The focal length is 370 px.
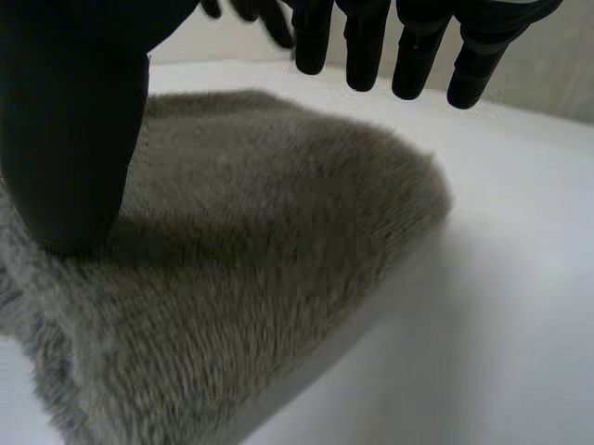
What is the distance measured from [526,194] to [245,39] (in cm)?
66.3

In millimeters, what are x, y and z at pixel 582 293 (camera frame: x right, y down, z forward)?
(150, 38, 188)

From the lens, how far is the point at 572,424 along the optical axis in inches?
5.04

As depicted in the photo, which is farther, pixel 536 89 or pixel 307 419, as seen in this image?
pixel 536 89

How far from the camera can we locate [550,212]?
0.26 meters

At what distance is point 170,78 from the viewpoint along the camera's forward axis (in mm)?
587

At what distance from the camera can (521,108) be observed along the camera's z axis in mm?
558

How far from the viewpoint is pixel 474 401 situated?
133mm

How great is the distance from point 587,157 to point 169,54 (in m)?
0.65

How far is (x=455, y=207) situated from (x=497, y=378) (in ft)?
0.47

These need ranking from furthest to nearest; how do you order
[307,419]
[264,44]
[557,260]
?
[264,44] → [557,260] → [307,419]

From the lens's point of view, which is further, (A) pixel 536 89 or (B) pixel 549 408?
(A) pixel 536 89

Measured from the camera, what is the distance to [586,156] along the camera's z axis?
0.39 m

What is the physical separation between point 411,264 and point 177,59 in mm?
645

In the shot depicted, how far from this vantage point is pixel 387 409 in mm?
130

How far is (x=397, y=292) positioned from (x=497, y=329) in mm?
46

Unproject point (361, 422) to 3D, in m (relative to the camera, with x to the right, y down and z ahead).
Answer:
(0.023, 0.070, 0.125)

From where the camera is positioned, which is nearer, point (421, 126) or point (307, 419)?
point (307, 419)

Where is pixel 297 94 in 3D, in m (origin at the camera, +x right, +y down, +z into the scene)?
(0.005, -0.190, 0.553)

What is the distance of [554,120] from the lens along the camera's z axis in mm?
531

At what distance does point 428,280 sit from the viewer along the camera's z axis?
190 mm

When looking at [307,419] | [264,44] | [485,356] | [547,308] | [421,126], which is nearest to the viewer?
[307,419]

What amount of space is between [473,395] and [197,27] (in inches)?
28.87
